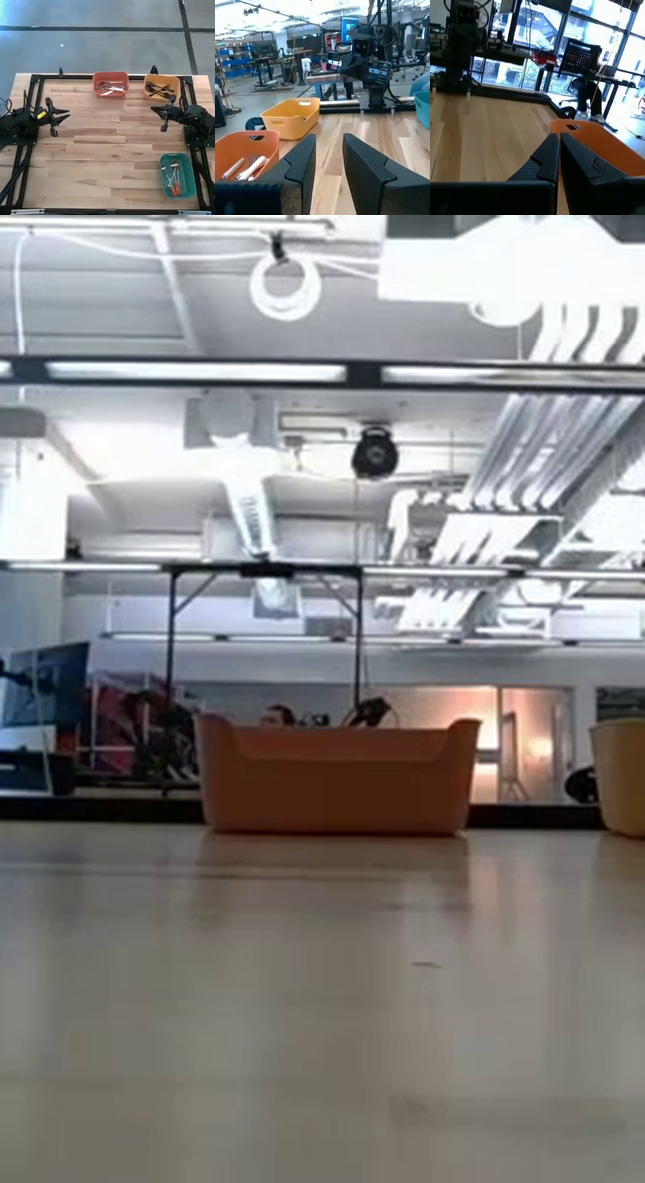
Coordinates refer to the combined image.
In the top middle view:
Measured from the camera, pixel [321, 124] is 0.67 m away.
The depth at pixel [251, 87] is 6.03 m.
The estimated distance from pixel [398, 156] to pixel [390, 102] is 0.33 m.
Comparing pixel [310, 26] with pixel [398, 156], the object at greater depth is pixel [310, 26].
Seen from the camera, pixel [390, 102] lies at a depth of 0.73 m.
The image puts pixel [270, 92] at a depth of 5.28 m.
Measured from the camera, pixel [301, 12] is 5.03 m away.
